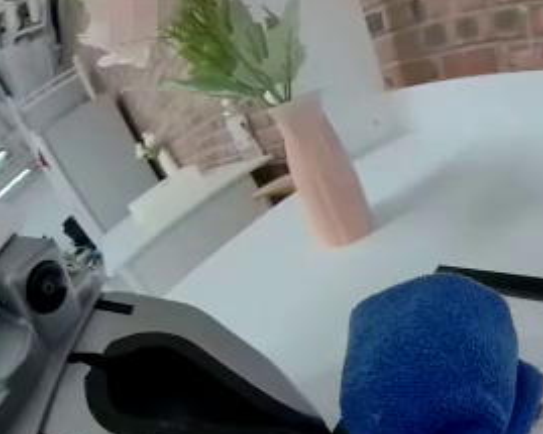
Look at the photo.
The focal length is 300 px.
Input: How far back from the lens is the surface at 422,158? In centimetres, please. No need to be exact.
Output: 39
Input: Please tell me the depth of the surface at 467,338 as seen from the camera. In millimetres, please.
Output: 75
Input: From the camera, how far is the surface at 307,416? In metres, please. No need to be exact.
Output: 0.10
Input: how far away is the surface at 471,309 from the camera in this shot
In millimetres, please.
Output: 81
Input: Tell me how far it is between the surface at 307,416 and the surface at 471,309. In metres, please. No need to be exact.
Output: 0.07
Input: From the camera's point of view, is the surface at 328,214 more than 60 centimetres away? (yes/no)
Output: No.
